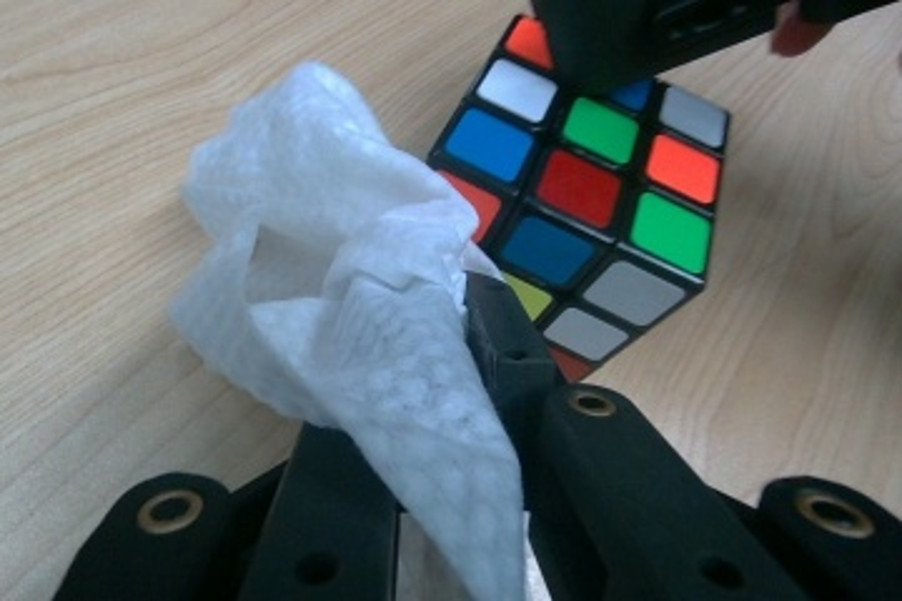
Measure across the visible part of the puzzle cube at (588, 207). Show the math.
True span ≈ 5.5 cm
Edge pixels: (452, 121), (706, 282)
Span in the image = √((706 - 452)² + (282 - 121)²) = 301 px
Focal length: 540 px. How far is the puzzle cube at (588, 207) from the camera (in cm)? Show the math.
Depth = focal length × true span / span in the image = 540 × 5.5 / 301 = 9.9 cm
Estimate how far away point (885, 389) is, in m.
0.165
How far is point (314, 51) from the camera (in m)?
0.189
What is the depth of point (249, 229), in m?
0.089
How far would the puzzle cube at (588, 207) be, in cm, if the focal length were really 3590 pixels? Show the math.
Depth = focal length × true span / span in the image = 3590 × 5.5 / 301 = 65.6 cm
